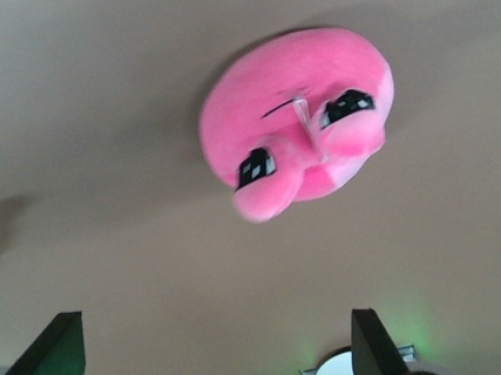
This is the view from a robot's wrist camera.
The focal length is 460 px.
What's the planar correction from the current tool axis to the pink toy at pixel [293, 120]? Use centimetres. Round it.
5 centimetres right and 6 centimetres up

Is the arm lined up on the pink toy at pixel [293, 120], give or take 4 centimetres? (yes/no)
no

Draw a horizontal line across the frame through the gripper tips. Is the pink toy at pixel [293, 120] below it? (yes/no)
no

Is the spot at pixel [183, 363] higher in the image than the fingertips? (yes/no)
no

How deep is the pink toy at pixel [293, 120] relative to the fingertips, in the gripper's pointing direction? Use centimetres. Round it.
approx. 20 centimetres

